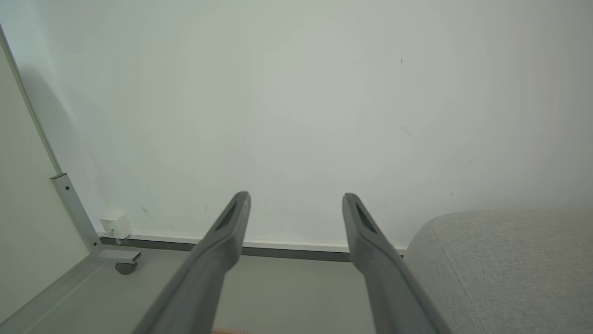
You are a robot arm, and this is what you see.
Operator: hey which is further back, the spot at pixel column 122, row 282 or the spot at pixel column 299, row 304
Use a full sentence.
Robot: Ranking the spot at pixel column 122, row 282 and the spot at pixel column 299, row 304 by depth, the farther comes out as the spot at pixel column 122, row 282.
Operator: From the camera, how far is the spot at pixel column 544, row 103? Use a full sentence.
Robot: Seen from the camera, the spot at pixel column 544, row 103 lies at a depth of 49.8 centimeters.
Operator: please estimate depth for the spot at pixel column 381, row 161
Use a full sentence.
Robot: Along the camera's viewing axis, the spot at pixel column 381, row 161 is 62.5 centimeters out.
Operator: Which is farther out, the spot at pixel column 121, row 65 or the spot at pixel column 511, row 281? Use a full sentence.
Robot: Of the spot at pixel column 121, row 65 and the spot at pixel column 511, row 281, the more remote from the camera is the spot at pixel column 121, row 65.
